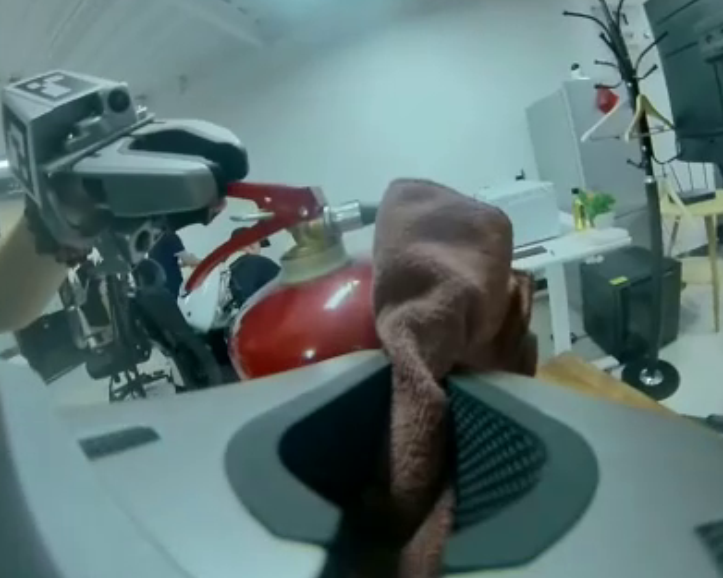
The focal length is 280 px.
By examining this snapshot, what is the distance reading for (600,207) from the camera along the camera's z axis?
85.3cm

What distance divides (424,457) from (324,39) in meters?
2.656

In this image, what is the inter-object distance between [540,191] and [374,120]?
146.0cm

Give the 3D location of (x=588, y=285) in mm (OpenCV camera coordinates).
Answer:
(1220, 48, 1235)

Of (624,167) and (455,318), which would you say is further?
(624,167)

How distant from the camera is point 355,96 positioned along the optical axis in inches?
72.86

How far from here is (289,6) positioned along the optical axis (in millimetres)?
1632

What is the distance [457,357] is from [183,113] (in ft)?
11.680

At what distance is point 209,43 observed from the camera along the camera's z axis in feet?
6.114

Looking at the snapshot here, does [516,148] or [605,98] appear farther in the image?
[516,148]

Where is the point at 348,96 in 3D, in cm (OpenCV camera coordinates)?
(-15.8, -148.8, 186.9)

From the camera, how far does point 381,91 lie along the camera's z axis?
1772mm

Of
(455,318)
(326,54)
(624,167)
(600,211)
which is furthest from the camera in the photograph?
(326,54)

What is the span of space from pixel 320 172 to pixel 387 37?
1.235 metres

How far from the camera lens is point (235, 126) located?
2.282m

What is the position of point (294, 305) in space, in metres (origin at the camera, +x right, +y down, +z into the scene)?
(-0.034, 0.009, 0.147)

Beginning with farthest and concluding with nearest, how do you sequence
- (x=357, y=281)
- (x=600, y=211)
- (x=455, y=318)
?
(x=600, y=211), (x=357, y=281), (x=455, y=318)

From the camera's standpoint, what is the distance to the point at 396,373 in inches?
3.94

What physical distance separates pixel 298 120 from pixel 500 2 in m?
1.922

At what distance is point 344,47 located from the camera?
67.09 inches

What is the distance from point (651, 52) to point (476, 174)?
171.4 centimetres

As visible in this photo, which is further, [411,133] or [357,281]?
[411,133]

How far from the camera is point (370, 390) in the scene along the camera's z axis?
96 millimetres
